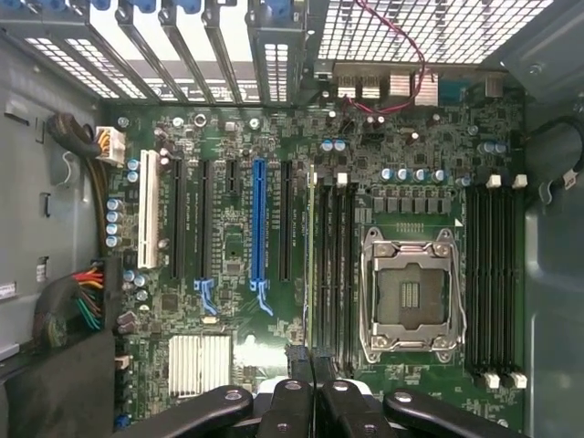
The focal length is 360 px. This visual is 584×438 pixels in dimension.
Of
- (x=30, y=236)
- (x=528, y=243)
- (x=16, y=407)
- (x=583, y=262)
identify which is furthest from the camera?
(x=528, y=243)

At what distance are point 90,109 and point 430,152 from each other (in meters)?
0.262

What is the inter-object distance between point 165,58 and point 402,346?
25.7 centimetres

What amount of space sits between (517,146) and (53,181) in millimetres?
340

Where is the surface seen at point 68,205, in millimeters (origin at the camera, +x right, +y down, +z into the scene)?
(-150, -12, 240)

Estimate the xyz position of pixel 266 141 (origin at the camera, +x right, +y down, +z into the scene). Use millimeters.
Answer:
(-19, -64, 282)

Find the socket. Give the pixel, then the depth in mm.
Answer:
[408,294], 278 mm

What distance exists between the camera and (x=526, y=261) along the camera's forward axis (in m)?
0.284

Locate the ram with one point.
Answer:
(310, 265)

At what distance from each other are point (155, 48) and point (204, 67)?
3.1cm

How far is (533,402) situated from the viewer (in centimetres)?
27.5

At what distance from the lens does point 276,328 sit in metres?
0.278

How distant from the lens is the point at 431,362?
28.0 centimetres

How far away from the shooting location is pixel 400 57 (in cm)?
24.2

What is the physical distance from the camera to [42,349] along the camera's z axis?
0.201m

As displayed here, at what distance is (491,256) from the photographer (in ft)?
0.922

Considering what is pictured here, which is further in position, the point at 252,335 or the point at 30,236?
the point at 252,335

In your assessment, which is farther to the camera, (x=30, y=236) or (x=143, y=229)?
(x=143, y=229)

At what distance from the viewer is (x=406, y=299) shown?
27.8 centimetres
